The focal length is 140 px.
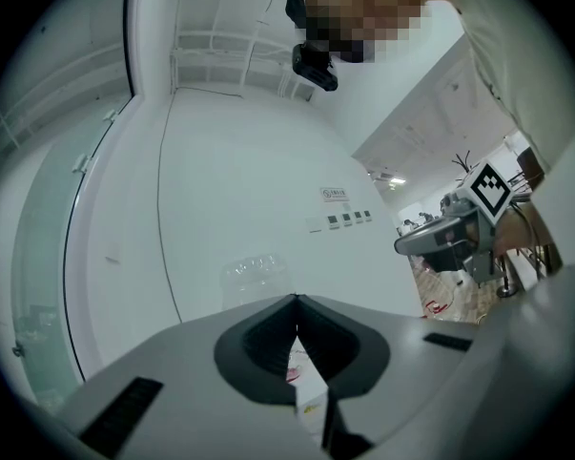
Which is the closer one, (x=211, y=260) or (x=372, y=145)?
(x=211, y=260)

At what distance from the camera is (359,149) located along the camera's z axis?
1.340 metres

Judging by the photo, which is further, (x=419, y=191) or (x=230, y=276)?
(x=419, y=191)

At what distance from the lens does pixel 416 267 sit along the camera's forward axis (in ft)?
10.209

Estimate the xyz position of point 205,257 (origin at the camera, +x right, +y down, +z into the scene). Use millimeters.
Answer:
(-367, 123, 594)

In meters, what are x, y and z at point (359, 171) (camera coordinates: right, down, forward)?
(0.747, -0.612, 1.344)

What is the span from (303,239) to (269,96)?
68.73 inches

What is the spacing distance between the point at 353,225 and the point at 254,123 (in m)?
1.162

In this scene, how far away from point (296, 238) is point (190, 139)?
94.9cm

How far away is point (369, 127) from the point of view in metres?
1.142

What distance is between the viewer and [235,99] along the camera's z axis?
109.1 cm

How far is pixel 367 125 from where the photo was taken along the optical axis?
3.793ft

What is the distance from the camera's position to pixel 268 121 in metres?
1.109

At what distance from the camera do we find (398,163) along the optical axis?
12.952ft

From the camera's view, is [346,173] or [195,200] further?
[346,173]

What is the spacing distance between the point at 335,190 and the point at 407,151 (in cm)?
466.9

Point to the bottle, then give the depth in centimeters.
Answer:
(254,274), 41.9 centimeters

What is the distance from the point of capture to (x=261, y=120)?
1082 millimetres
